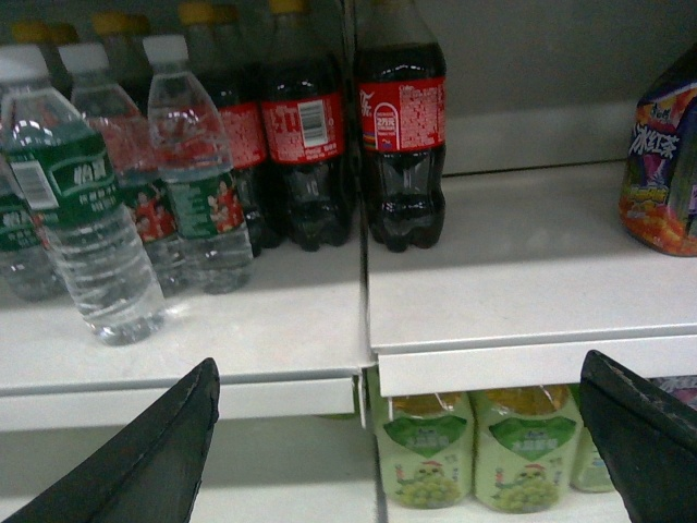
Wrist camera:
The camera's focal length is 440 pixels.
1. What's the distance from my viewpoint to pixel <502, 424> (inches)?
around 15.3 in
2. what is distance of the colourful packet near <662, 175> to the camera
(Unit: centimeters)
around 36.7 cm
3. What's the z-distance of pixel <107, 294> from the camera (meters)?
around 0.342 m
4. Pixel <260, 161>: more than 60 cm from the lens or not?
no
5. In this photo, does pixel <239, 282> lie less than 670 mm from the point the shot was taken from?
yes
